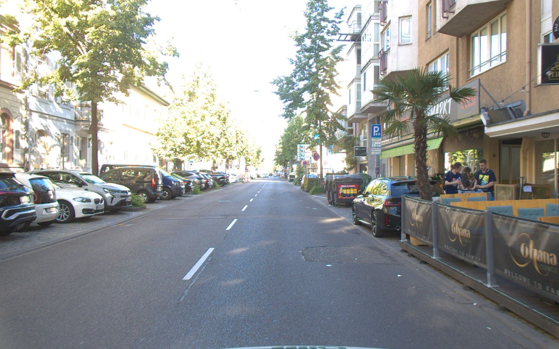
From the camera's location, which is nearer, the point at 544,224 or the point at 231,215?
the point at 544,224

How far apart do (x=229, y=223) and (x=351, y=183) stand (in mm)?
8443

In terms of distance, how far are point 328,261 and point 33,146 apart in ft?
69.4

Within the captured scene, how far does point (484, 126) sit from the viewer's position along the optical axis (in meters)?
14.3

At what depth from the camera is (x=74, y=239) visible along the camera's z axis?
38.4ft

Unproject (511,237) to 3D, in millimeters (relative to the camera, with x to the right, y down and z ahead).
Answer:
(2587, 715, 5337)

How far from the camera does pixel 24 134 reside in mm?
23013

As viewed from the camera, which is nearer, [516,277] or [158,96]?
[516,277]

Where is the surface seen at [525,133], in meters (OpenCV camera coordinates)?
(6.64, -0.99, 12.93)

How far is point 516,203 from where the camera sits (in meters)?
7.34

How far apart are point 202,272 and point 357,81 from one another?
3233cm

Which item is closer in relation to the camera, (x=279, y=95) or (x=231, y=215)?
(x=231, y=215)

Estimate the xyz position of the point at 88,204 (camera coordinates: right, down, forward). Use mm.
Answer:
(-6089, 971, 14637)

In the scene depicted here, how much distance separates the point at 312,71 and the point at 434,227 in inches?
1166

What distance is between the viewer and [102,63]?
61.2 ft

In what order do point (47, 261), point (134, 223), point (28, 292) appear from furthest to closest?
point (134, 223) → point (47, 261) → point (28, 292)

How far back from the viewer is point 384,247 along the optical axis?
10405 mm

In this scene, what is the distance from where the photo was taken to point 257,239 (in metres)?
11.2

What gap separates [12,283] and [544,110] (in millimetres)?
13153

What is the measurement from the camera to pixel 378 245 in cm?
1068

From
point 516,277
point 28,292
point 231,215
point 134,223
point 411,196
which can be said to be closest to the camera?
point 516,277

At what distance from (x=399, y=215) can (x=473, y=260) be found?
14.9ft

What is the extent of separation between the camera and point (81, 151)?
30567mm
